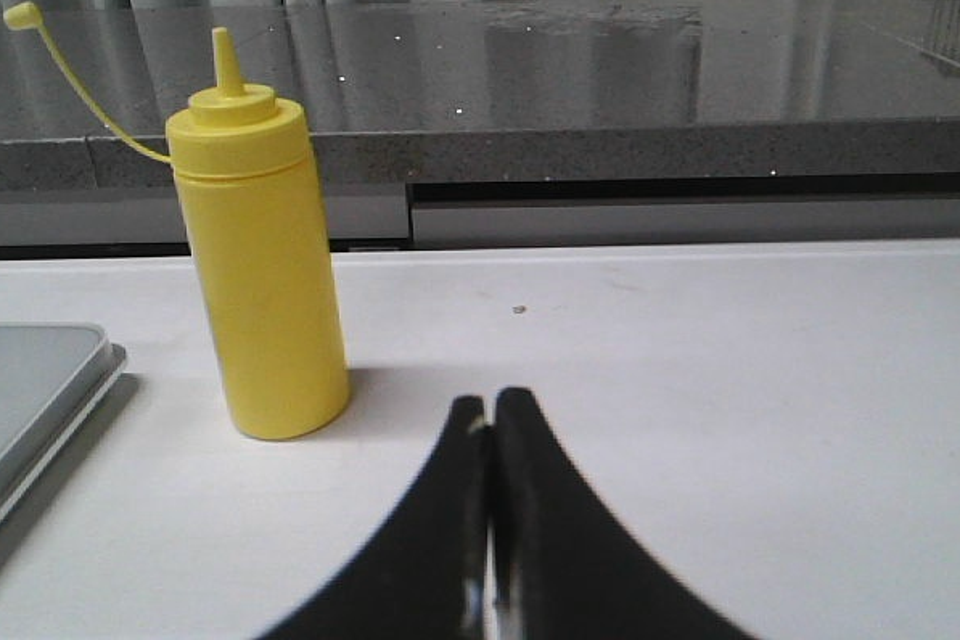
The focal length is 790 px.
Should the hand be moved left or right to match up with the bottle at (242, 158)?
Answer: left
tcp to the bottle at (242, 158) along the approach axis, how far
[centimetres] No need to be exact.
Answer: 23 centimetres
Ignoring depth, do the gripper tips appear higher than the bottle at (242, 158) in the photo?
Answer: no
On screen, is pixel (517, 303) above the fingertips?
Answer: yes
